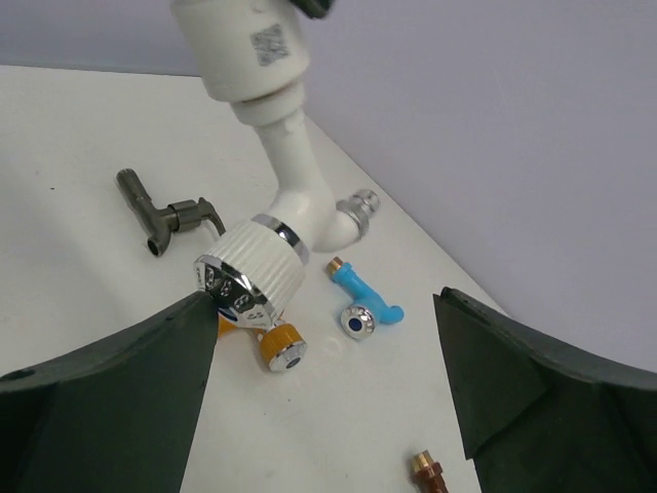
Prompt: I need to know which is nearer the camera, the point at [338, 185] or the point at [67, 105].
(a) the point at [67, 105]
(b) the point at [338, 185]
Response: (a) the point at [67, 105]

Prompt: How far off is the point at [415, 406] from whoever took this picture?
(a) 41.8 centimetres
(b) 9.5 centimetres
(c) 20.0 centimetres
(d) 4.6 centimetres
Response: (a) 41.8 centimetres

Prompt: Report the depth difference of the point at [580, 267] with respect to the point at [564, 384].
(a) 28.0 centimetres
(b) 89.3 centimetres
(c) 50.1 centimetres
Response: (c) 50.1 centimetres

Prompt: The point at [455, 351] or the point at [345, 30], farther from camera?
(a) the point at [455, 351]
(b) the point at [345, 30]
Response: (b) the point at [345, 30]

